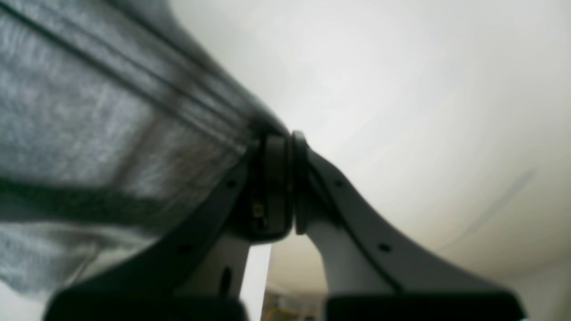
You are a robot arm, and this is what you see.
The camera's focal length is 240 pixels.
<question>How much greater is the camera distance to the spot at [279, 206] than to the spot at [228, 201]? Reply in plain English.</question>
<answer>Depth difference is 21 mm.</answer>
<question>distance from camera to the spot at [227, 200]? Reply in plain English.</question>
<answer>Roughly 76 mm.</answer>
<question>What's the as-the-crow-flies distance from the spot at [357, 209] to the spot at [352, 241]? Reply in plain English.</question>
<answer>Looks like 12 mm.</answer>
